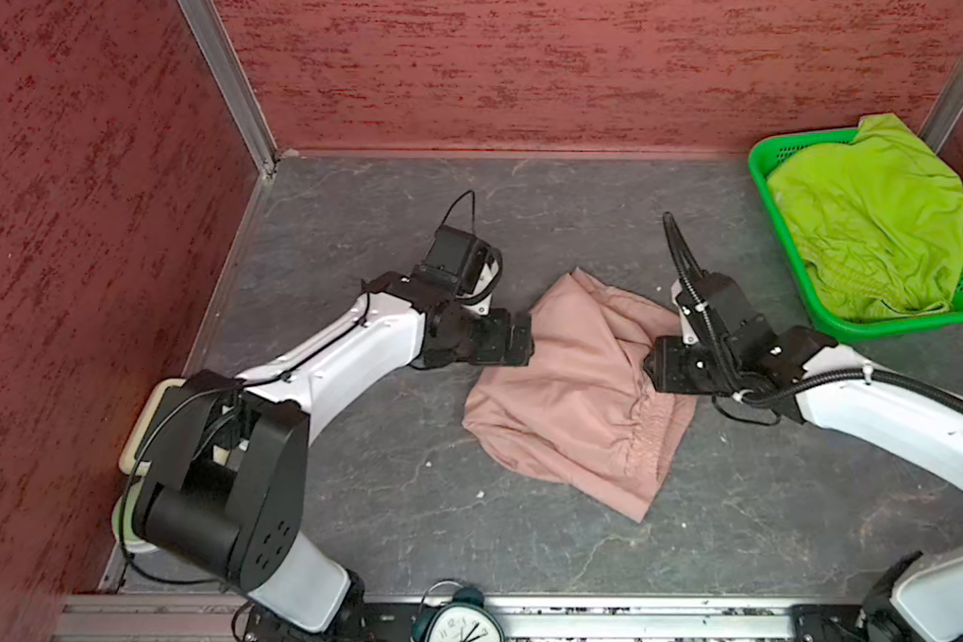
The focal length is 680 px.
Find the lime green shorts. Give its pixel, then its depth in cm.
(875, 221), 108.9 cm
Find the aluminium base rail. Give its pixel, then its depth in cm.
(150, 641), 76.8 cm
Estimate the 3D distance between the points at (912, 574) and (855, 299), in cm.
45.1
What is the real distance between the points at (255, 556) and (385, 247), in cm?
68.5
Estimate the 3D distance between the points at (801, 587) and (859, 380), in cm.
37.5
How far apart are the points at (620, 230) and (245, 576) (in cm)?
78.0
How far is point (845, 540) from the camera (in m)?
0.835
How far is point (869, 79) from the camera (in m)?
1.144
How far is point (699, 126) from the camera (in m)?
1.220
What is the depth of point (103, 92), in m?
0.834
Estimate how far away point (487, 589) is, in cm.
79.2
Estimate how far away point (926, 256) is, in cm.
104.4
